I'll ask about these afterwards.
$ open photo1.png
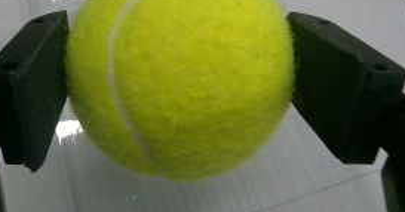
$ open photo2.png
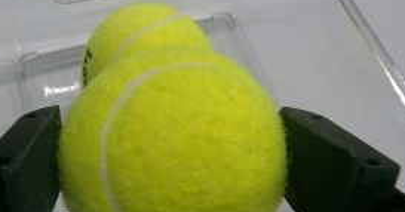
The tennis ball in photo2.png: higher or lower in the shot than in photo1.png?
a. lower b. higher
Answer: a
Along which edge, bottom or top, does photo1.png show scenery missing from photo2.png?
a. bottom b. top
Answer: a
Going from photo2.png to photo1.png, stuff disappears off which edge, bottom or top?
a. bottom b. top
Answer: b
